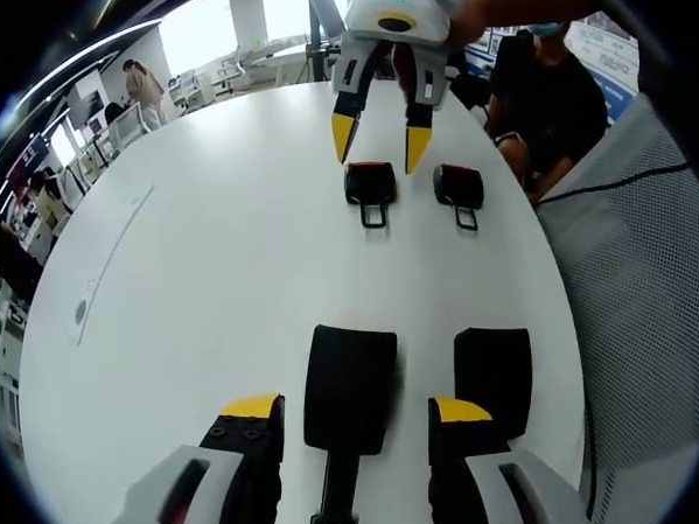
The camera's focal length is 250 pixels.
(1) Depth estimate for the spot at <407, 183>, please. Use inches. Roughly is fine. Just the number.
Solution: 10
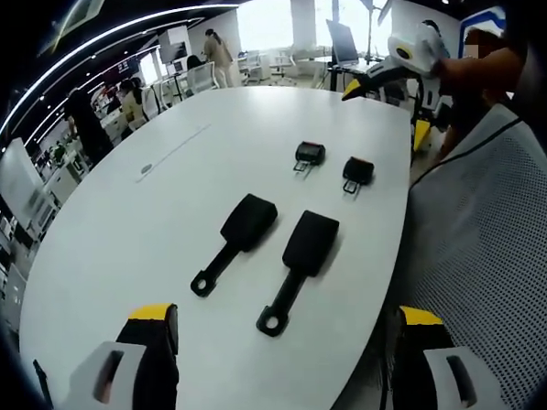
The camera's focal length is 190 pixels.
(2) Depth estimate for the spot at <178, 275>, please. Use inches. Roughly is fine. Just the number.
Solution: 9
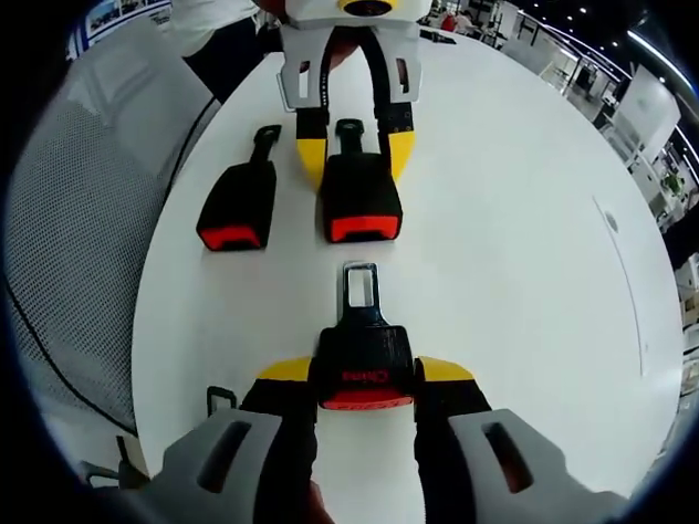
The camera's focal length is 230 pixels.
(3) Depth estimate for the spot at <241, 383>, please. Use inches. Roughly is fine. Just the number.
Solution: 5
